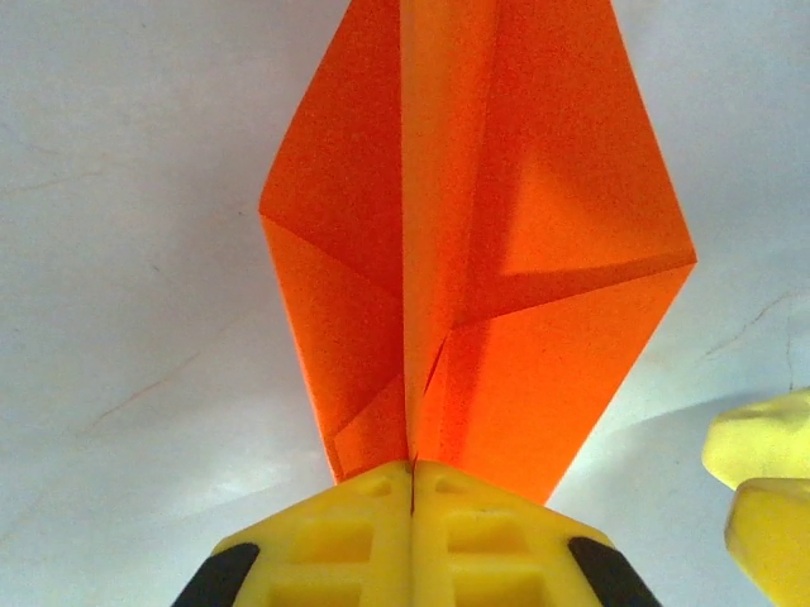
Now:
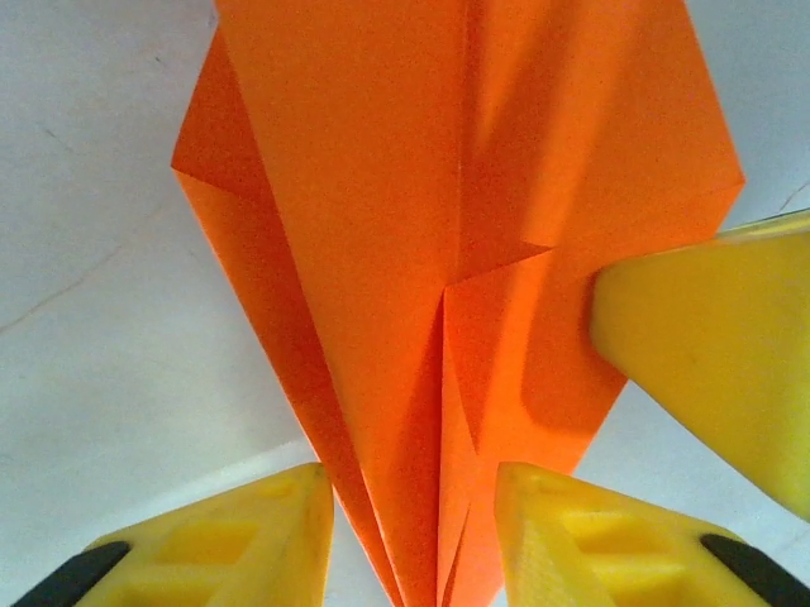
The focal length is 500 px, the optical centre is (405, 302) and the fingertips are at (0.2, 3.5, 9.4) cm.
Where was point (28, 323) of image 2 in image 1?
[125, 409]
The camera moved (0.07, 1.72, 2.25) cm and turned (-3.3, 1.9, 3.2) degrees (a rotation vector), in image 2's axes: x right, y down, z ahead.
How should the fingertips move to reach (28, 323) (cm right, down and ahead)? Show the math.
In image 1: (125, 409)
Lens distortion: small
Without the rotation = (125, 409) rotated by (3.3, -1.9, -3.2) degrees = (112, 397)
Shift in x = 112 - 28 = 84 px
Pixels from centre = 112 - 405 = -293 px
Depth = (focal length * move right - pixels from centre * move ahead) / shift = (500 * 0.07 - (-293) * 2.25) / 84 = (35 - (-659.25)) / 84 = 694.25 / 84 = 8.3 cm
Right of the camera = (x - centre x) * depth / focal length = (28 - 405) * 8.3 / 500 = -6.3 cm
Down from the camera = (y - centre y) * depth / focal length = (323 - 302) * 8.3 / 500 = 0.3 cm
Offset = (right, down, depth) - fingertips = (-6.3, 0.3, 8.3) - (0.2, 3.5, 9.4) = (-6.5, -3.2, -1.1) cm
Between the fingers? no
